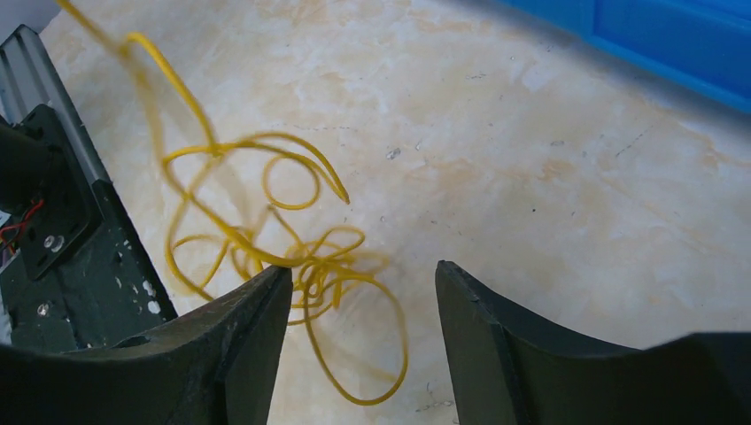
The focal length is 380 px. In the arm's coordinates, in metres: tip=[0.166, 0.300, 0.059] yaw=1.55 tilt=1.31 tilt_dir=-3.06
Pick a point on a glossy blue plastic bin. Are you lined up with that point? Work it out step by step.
Glossy blue plastic bin: at (684, 37)
Going straight down, the gripper lands at: (402, 294)
Offset right in the image ≈ 0.126 m
Offset up in the image ≈ 0.075 m
Image right, in the arm's axes = (cos(yaw), sin(yaw)) = (cos(1.55), sin(1.55)) = (0.021, 1.000)
Image up, in the arm's axes = (-sin(yaw), cos(yaw)) = (-1.000, 0.021)
Move = offset right × image right + offset up × image up = 0.126 × (0.021, 1.000) + 0.075 × (-1.000, 0.021) = (-0.072, 0.128) m
New position = tip + move = (0.166, 0.300) + (-0.072, 0.128) = (0.094, 0.428) m
Distance to move = √((-0.072)² + 0.128²) = 0.147 m
Lined up (within 0.02 m)? 0.147 ≥ 0.02, so no
